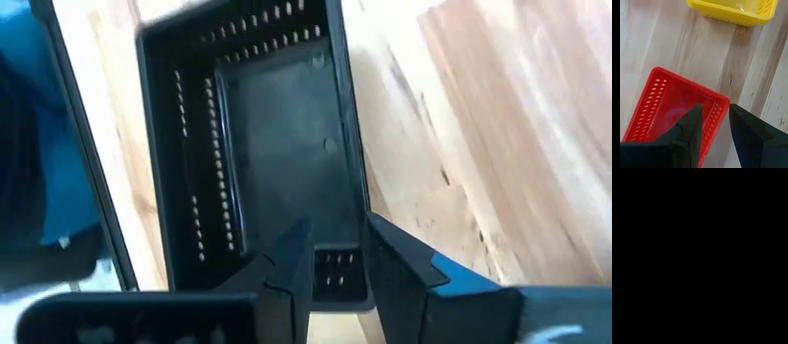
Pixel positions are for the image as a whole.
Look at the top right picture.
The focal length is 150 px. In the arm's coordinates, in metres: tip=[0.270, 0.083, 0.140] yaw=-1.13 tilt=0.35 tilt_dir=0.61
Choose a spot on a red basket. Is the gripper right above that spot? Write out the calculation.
Red basket: at (672, 112)
Going straight down, the gripper lands at: (716, 99)
Gap right in the picture ~ -0.075 m
Gap up in the picture ~ -0.028 m
Picture right, in the arm's axes = (cos(yaw), sin(yaw)) = (cos(-1.13), sin(-1.13)) = (0.427, -0.904)
Picture up, in the arm's axes = (-sin(yaw), cos(yaw)) = (0.904, 0.427)
Move = gap right * picture right + gap up * picture up = -0.075 * (0.427, -0.904) + (-0.028) * (0.904, 0.427) = (-0.057, 0.056) m
New position = tip + move = (0.270, 0.083) + (-0.057, 0.056) = (0.213, 0.139) m
Length of the move = sqrt((-0.057)**2 + 0.056**2) = 0.080 m
Lined up (within 0.02 m)? 0.080 >= 0.02, so no
